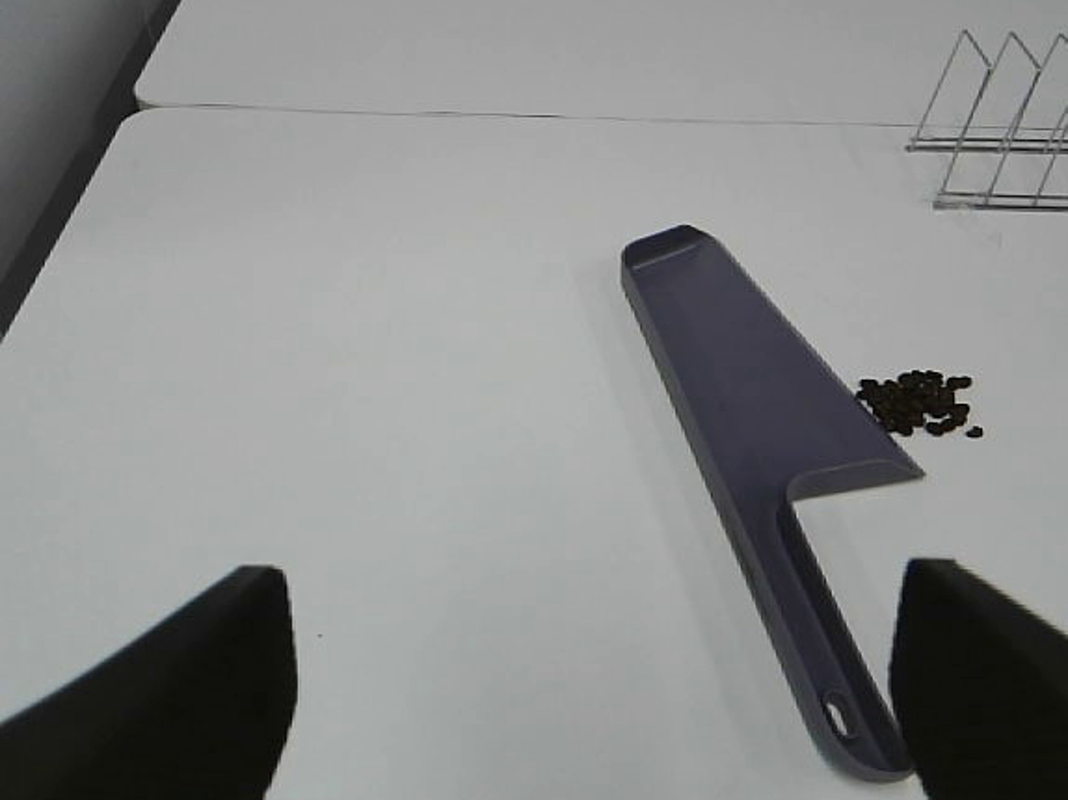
The dustpan handle — real length? Round it. Answer in a sentence. -> At full length, the dustpan handle measures close to 11cm.
What's the distance to the dustpan handle from the camera position? Round it. Answer in a sentence. -> The dustpan handle appears at a camera distance of 38cm.
